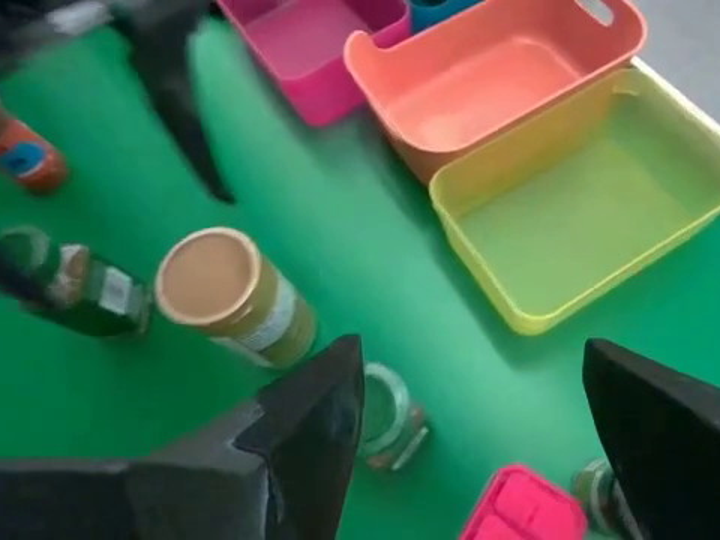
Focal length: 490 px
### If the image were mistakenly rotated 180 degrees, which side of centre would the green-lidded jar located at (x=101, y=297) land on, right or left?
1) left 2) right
2

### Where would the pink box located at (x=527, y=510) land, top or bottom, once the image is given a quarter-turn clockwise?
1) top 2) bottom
2

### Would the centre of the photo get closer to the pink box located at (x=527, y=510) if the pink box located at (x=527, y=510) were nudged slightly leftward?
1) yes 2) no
1

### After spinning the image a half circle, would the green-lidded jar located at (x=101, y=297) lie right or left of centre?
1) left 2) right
2

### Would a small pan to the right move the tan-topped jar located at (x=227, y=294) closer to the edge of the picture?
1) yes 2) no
1

